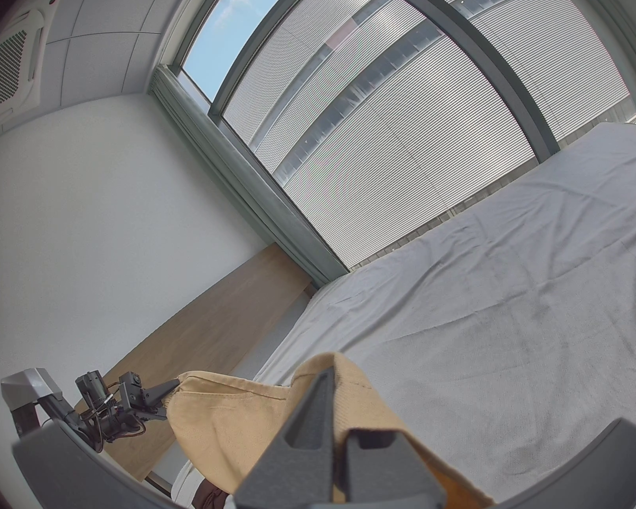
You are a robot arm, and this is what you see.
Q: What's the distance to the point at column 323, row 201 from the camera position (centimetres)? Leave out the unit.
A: 131.5
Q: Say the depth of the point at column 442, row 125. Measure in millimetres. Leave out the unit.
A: 805
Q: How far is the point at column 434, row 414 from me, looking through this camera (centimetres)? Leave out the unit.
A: 23.5
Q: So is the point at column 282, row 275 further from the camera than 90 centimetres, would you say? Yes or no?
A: yes
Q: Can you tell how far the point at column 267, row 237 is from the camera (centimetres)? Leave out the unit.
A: 147.8
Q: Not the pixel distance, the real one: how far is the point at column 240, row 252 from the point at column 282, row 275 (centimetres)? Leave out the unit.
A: 31.9
